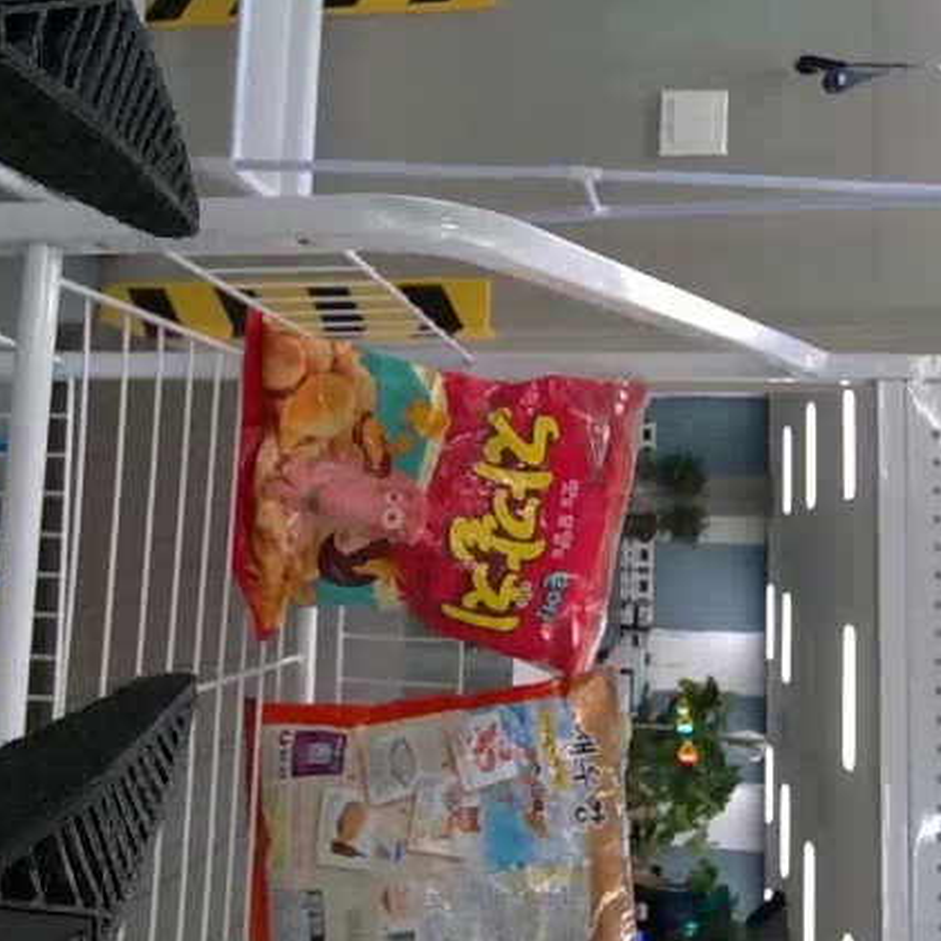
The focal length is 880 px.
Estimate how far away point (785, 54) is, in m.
1.553
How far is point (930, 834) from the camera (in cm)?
48.3
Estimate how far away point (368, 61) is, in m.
1.687
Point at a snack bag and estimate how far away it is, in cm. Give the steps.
Position in the image: (442, 836)
Endpoints: (257, 842), (626, 829)
Size in pixels = √((626 − 257)² + (842 − 829)²) = 369 px
True size ≈ 20.0 cm
Depth = focal length × true size / size in pixels = 880 × 20.0 / 369 = 47.7 cm
